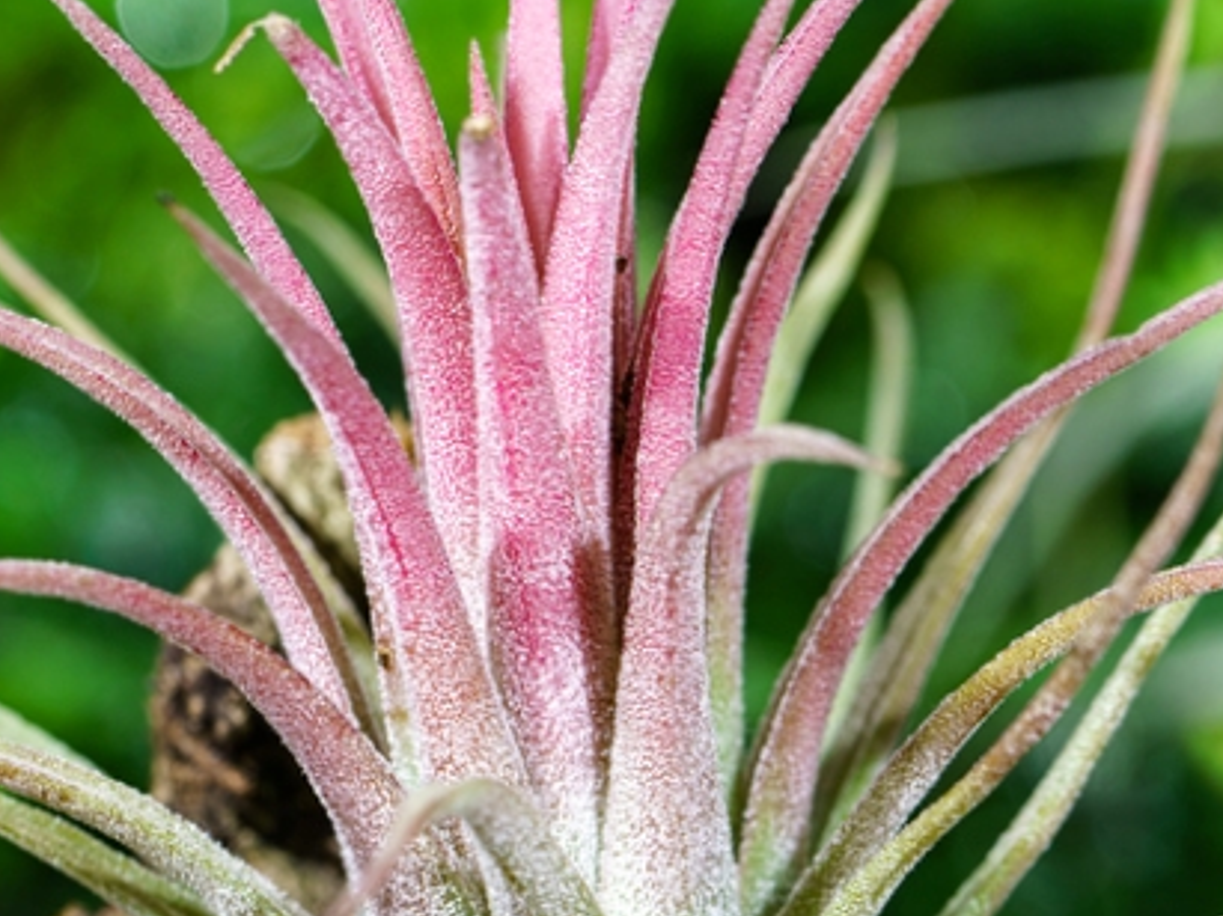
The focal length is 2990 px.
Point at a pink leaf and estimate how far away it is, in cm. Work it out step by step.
Pixel: (528, 501)
Edges: (471, 57), (584, 855)
Size in pixels = sqrt((584 - 471)^2 + (855 - 57)^2) = 806 px
True size: about 3.3 cm
Distance from the camera = focal length * true size / size in pixels = 2990 * 3.3 / 806 = 12.2 cm
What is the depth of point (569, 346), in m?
0.12
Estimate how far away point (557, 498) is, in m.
0.12
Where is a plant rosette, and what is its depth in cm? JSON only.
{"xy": [557, 670], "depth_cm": 12.5}
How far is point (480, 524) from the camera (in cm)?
12.5
